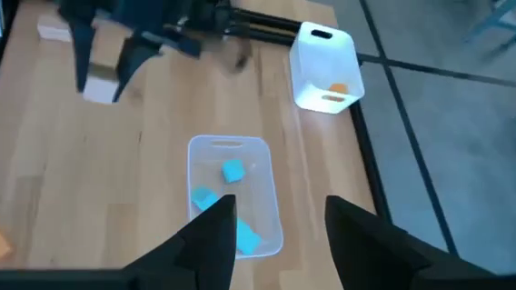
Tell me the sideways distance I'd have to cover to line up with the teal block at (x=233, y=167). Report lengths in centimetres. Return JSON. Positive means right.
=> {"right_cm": -4.1}
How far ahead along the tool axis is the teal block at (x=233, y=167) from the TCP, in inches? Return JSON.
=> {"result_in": 15.6}
